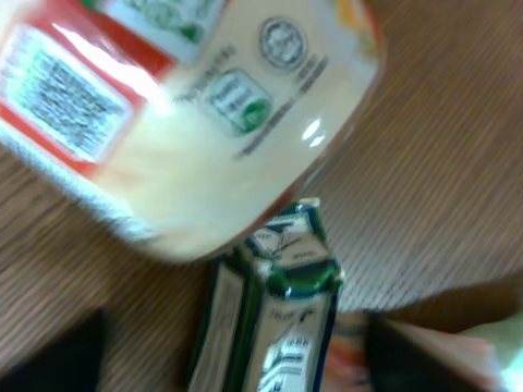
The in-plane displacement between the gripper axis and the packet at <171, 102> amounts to 0.01 m left and 0.06 m up.
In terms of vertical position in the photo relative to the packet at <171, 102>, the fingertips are further down.
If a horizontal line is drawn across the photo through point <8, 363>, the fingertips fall above it.
